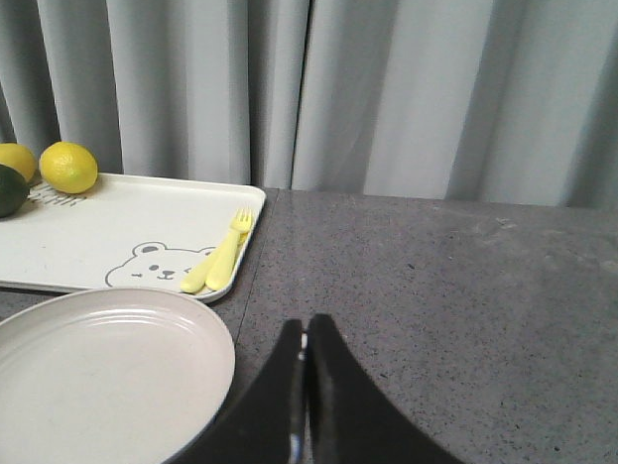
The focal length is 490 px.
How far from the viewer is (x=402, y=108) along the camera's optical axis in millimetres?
683

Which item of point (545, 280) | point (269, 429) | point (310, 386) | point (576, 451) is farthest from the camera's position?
point (545, 280)

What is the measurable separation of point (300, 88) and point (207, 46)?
132 mm

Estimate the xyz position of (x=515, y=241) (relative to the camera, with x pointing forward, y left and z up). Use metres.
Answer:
(0.616, -0.257, -0.012)

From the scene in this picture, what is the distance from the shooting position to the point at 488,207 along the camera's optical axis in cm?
70.4

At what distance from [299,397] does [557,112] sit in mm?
704

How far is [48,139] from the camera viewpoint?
736mm

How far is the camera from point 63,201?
0.630m

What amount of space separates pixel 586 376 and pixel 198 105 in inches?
21.87

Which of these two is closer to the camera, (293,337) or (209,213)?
(293,337)

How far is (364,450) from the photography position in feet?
0.212

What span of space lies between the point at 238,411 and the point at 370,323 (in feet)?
1.278

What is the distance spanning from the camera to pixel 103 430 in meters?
0.338

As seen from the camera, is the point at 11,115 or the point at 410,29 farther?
the point at 11,115

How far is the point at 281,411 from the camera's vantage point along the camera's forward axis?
2.96 inches

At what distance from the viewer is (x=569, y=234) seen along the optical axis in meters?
0.641

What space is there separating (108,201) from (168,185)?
0.083 metres

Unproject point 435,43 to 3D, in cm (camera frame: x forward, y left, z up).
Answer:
(62.9, -16.3, 24.3)

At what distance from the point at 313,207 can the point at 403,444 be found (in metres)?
0.607

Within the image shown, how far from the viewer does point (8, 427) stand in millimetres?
334

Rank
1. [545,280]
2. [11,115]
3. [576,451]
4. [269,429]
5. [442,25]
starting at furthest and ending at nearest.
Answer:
[11,115] → [442,25] → [545,280] → [576,451] → [269,429]

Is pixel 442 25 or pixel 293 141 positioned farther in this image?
pixel 293 141

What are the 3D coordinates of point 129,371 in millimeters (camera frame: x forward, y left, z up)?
(385, 140, -109)
